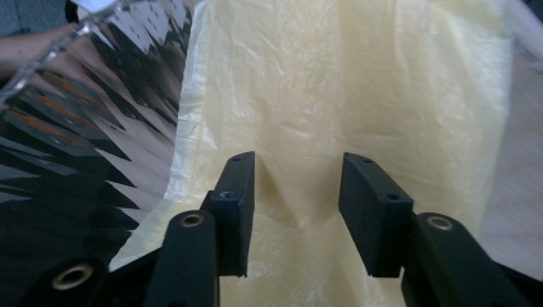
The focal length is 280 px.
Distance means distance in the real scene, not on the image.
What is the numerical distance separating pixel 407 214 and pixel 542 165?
15.52 inches

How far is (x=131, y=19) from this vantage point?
0.271 meters

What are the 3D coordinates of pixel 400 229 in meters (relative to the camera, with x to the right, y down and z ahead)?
(0.034, 0.020, 0.072)

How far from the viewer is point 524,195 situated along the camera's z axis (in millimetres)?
325

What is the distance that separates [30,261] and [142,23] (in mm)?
305

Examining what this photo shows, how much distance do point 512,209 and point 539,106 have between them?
0.146 metres

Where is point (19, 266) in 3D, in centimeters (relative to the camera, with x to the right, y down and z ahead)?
(-29.2, 13.2, 32.2)

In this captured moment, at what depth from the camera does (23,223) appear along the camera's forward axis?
344mm

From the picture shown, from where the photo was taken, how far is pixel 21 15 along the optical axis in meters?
1.228

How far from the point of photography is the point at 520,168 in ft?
1.098

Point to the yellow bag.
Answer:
(359, 90)

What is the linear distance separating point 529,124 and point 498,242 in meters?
0.159

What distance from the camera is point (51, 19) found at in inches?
47.97

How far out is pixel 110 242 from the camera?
34.4 centimetres

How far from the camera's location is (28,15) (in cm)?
122.7
